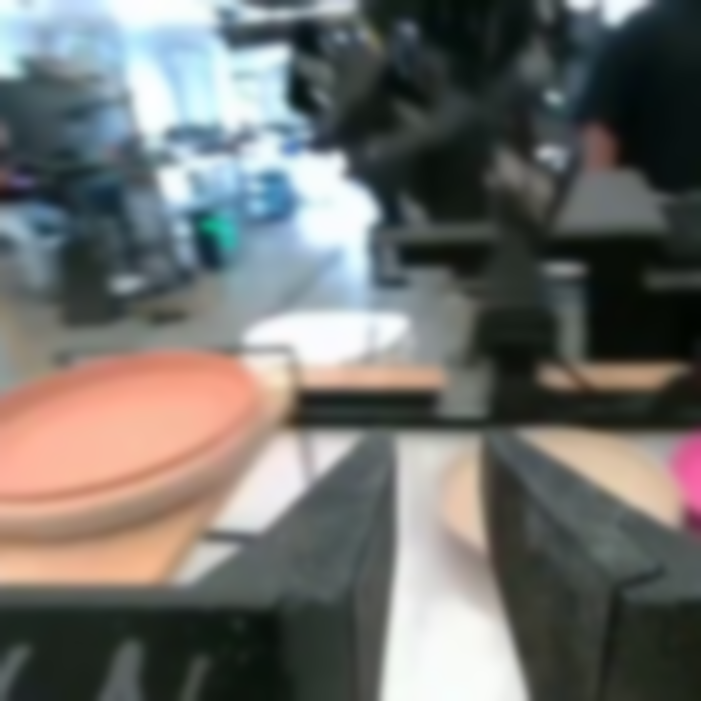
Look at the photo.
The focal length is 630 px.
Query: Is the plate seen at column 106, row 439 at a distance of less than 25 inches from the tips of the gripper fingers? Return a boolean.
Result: True
